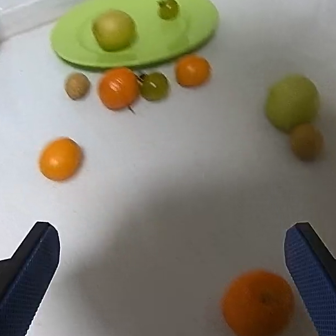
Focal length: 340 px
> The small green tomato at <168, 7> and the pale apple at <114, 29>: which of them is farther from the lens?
the small green tomato
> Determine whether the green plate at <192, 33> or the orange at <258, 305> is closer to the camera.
the orange
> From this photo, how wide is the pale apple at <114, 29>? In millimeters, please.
50 millimetres
